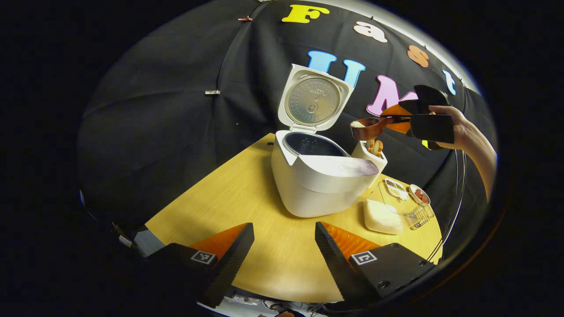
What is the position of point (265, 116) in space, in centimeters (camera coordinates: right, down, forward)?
(-10.0, -30.3, 78.7)

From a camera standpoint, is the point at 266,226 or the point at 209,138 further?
the point at 209,138

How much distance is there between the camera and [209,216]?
284 millimetres

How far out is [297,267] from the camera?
0.217 meters

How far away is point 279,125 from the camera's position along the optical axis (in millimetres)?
779

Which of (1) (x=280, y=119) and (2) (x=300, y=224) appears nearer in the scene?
(2) (x=300, y=224)

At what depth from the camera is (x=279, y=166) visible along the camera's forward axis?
0.380m

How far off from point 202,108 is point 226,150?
1.141 ft

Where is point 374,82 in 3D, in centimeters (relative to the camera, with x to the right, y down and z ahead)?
(51.2, -50.4, 53.7)

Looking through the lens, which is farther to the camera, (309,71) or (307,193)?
(309,71)

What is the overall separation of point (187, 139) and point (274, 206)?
0.650 metres

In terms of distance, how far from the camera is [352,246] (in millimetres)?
85

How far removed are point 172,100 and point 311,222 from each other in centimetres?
80.5

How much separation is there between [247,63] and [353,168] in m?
0.842

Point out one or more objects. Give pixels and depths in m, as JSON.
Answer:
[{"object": "table", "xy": [246, 207], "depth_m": 0.346}, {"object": "dark pot", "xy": [313, 145], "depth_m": 0.513}, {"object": "toaster", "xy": [369, 155], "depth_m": 0.463}]

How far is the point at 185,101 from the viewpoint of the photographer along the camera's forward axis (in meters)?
0.534

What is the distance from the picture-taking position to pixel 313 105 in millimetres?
441

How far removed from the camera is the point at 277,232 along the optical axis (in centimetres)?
29.8
